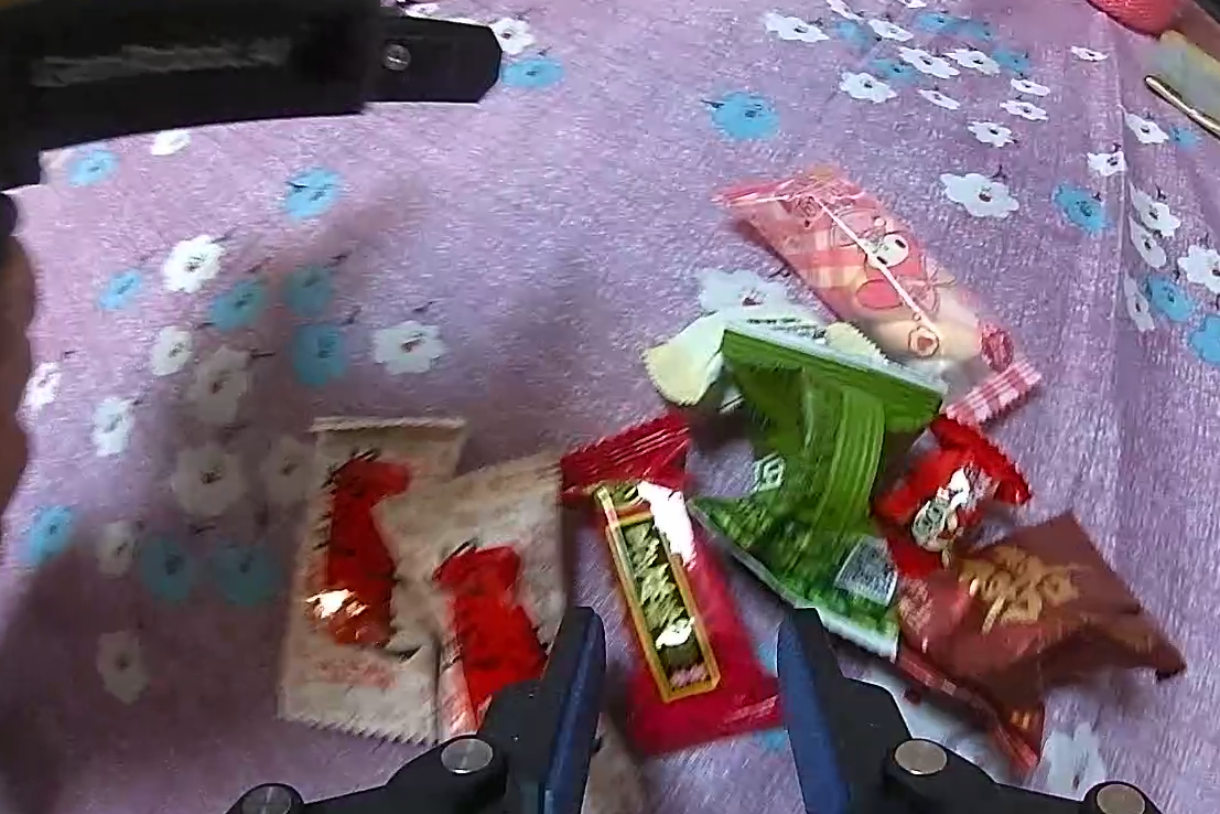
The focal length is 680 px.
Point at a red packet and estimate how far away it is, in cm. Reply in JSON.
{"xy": [699, 687], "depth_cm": 12.8}
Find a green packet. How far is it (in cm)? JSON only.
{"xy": [840, 572], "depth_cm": 13.4}
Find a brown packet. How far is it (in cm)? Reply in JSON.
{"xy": [1029, 612], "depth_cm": 11.5}
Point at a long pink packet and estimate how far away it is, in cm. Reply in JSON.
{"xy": [864, 264], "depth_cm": 16.8}
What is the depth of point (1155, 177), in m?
0.218
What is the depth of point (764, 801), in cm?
12.7
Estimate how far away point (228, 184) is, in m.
0.199
